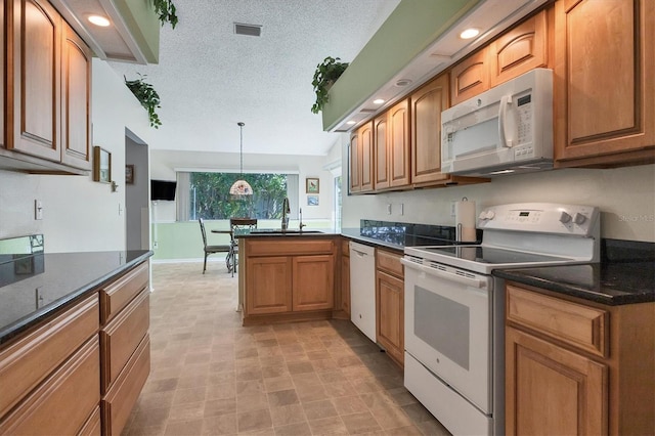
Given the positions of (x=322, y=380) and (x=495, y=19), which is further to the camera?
(x=322, y=380)

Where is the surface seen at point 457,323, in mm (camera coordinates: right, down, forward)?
(606, 492, 1594)

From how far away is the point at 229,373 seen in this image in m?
2.39

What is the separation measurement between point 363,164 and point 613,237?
225cm

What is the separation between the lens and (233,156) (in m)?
7.49

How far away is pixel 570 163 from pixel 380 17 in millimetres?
2733

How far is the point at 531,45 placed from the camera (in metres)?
1.54

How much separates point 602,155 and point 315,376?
202 centimetres

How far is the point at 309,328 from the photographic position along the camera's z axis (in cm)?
332

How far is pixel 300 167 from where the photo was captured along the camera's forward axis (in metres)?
7.79

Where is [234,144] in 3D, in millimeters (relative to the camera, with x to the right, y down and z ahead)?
(-1886, -1490, 6984)

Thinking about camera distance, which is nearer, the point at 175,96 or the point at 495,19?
the point at 495,19

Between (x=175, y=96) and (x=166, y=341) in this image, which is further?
(x=175, y=96)

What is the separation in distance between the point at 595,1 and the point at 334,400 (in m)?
2.26

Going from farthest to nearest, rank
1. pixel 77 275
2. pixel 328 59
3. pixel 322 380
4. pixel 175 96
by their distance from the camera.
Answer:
1. pixel 175 96
2. pixel 328 59
3. pixel 322 380
4. pixel 77 275

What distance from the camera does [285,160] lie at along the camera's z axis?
7727 mm

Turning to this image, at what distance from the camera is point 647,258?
1.37 m

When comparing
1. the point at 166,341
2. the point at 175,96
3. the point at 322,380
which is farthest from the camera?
the point at 175,96

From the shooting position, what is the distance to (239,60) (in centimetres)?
425

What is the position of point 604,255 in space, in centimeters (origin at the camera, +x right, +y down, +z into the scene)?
(121, 16, 150)

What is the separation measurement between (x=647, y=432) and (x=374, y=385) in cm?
141

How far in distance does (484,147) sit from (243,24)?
287 cm

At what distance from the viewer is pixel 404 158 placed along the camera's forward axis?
105 inches
